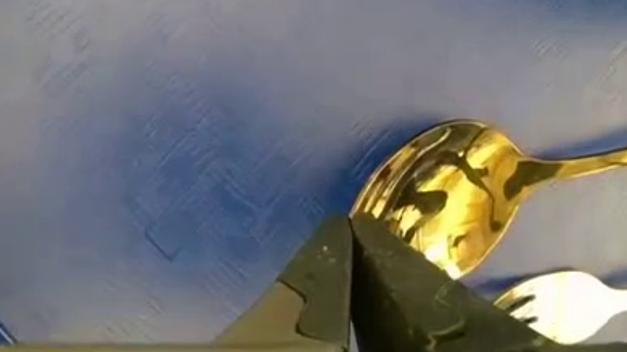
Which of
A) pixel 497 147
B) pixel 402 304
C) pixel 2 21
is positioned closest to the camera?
pixel 402 304

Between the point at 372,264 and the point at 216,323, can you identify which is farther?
the point at 216,323

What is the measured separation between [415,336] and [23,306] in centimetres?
9.1

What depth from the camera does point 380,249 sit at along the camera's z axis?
87 millimetres

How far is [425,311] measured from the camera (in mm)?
66

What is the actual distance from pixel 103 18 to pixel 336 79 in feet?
0.175

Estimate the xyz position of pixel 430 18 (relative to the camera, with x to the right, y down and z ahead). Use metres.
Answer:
(0.028, -0.038, 0.126)

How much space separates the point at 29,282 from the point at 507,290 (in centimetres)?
11.6

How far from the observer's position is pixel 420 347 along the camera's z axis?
6.2 centimetres

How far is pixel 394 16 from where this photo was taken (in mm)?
124

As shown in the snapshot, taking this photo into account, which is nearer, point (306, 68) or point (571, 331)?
point (306, 68)

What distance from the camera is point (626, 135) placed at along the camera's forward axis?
142 millimetres

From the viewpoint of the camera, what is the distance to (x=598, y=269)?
0.145 meters

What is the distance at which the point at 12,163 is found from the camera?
0.356ft

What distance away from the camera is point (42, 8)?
0.107 metres

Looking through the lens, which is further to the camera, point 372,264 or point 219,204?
point 219,204

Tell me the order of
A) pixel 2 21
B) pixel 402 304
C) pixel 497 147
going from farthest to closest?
pixel 497 147, pixel 2 21, pixel 402 304

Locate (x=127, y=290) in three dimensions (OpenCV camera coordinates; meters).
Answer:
(-0.042, 0.026, 0.117)

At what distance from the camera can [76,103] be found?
0.362ft

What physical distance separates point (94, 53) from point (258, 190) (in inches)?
1.84

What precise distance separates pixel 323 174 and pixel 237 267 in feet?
0.098

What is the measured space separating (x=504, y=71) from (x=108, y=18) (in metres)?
0.095

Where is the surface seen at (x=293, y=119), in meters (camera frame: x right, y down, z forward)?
(-0.005, -0.013, 0.121)
